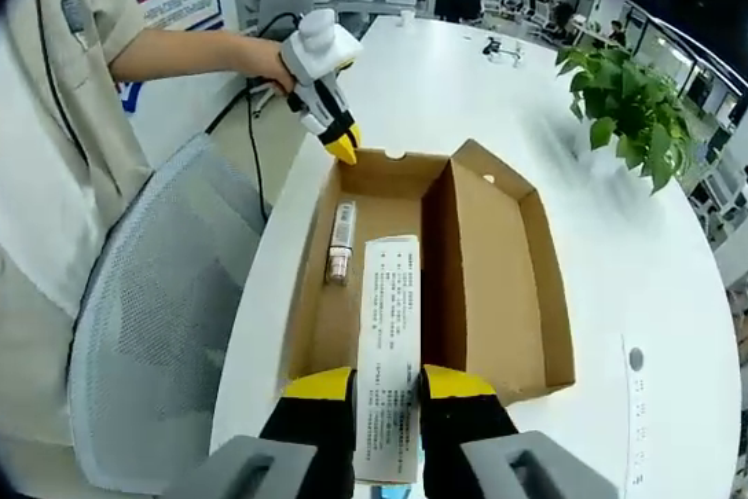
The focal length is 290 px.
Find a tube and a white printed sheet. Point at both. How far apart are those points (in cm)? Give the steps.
Tube: at (341, 241), depth ≈ 36.0 cm
White printed sheet: at (389, 344), depth ≈ 12.2 cm
Offset across the image ≈ 7.4 cm
Depth offset = 36.0 - 12.2 = 23.8 cm
Total distance = sqrt(offset across the image^2 + depth offset^2) = sqrt(7.4^2 + 23.8^2) = 24.9 cm
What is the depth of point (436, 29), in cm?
108.8
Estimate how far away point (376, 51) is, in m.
0.827
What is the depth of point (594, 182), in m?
0.527
